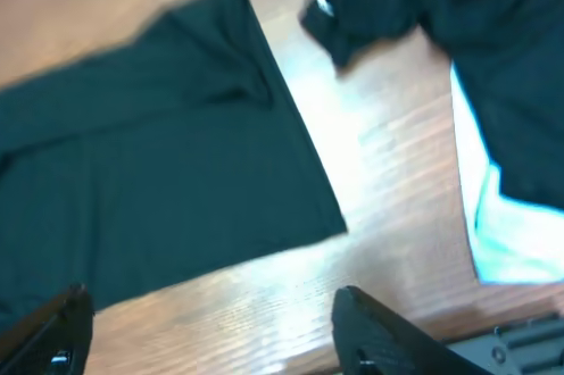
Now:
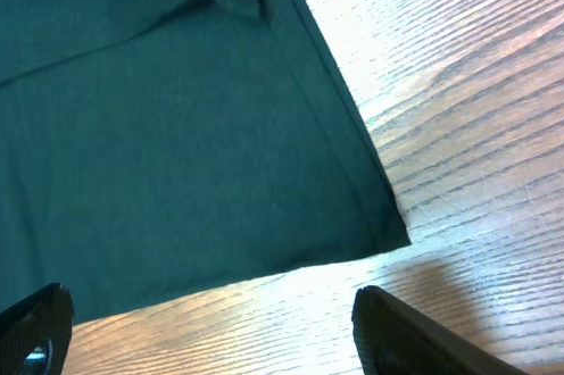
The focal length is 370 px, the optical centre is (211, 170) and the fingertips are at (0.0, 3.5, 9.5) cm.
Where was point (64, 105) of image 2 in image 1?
[140, 145]
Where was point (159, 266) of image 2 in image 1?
[184, 254]
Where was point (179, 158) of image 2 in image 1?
[209, 180]
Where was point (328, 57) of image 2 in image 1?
[304, 129]
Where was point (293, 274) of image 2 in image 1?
[275, 258]
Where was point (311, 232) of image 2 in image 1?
[288, 229]
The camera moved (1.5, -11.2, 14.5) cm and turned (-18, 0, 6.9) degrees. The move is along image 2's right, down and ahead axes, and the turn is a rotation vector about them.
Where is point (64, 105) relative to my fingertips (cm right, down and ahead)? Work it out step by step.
Match in image 1: (140, 145)
Lens distortion: small
Corrected for the turn = (140, 145) rotated by (18, 0, -6.9) degrees = (125, 32)
Shift in y = 32 - 105 = -73 px
Pixels from centre = 32 - 170 = -138 px
Depth = (focal length * move down - pixels from centre * move ahead) / shift = (370 * (-11.2) - (-138) * 14.5) / (-73) = (-4144 - (-2001)) / (-73) = -2143 / (-73) = 29.4 cm
Right of the camera = (x - centre x) * depth / focal length = (64 - 211) * 29.4 / 370 = -11.7 cm
Down from the camera = (y - centre y) * depth / focal length = (105 - 170) * 29.4 / 370 = -5.2 cm
Offset = (right, down, depth) - fingertips = (-11.7, -5.2, 29.4) - (0.0, 3.5, 9.5) = (-11.7, -8.7, 19.9) cm
Is that point where the fingertips would close? no
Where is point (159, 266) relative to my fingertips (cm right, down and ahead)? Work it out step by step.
Match in image 1: (184, 254)
Lens distortion: small
Corrected for the turn = (184, 254) rotated by (18, 0, -6.9) degrees = (188, 139)
Shift in y = 139 - 266 = -127 px
Pixels from centre = 139 - 170 = -31 px
Depth = (focal length * move down - pixels from centre * move ahead) / shift = (370 * (-11.2) - (-31) * 14.5) / (-127) = (-4144 - (-449.5)) / (-127) = -3694.5 / (-127) = 29.1 cm
Right of the camera = (x - centre x) * depth / focal length = (159 - 211) * 29.1 / 370 = -4.1 cm
Down from the camera = (y - centre y) * depth / focal length = (266 - 170) * 29.1 / 370 = 7.6 cm
Offset = (right, down, depth) - fingertips = (-4.1, 7.6, 29.1) - (0.0, 3.5, 9.5) = (-4.1, 4.1, 19.6) cm
Is that point where the fingertips would close? no
